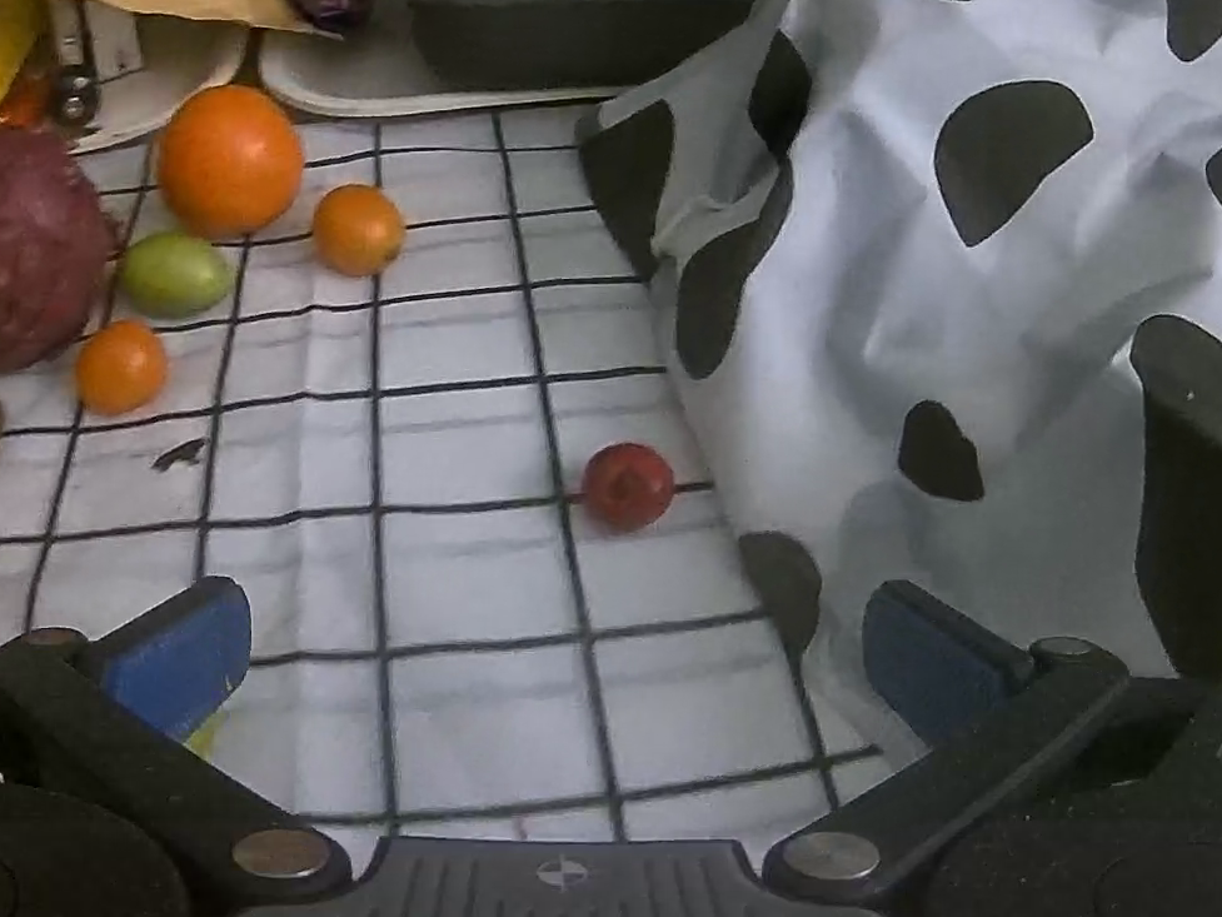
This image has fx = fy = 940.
If someone viewed this photo upside down, would the green fruit at (171, 277) look lower than the small dark red fruit at (631, 486) to them?
Yes.
For a narrow frame that holds only half the photo, right or left, which half should go in so the part of the cow-print cloth at (1103, 254) is excluded?
Left.
If the arms must not cross, with one working from the image's left and the other from its right, which object goes to the right arm, the green fruit at (171, 277) or the small dark red fruit at (631, 486)?
The small dark red fruit.
Printed on a clear overhead transparency and flipped over, which side of the green fruit at (171, 277) would the small dark red fruit at (631, 486) show up on, left or right?
Left.
Which image direction, right or left, takes a centred tool toward the cow-print cloth at (1103, 254)?
Right.
